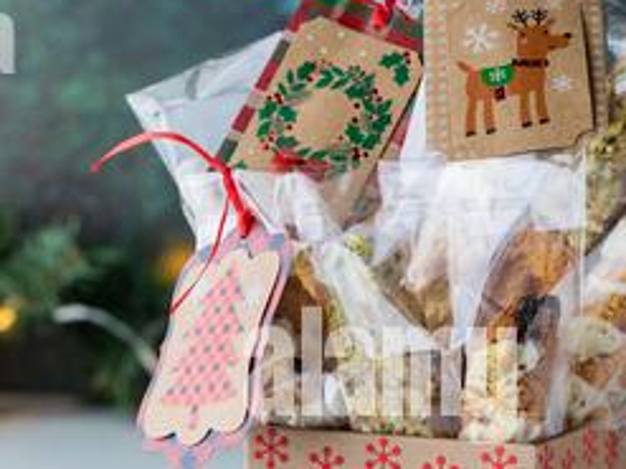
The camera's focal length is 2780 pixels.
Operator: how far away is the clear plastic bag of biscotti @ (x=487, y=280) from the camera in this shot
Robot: about 86.1 cm
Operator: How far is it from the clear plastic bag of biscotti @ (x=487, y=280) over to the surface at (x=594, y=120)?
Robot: about 6.4 cm
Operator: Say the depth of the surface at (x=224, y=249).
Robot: about 88.6 cm
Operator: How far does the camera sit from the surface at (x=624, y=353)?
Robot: about 87.6 cm
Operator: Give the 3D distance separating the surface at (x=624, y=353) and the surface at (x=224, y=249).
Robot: about 13.1 cm
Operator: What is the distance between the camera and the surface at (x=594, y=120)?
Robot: about 87.8 cm
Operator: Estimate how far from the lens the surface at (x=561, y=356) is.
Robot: about 86.1 cm
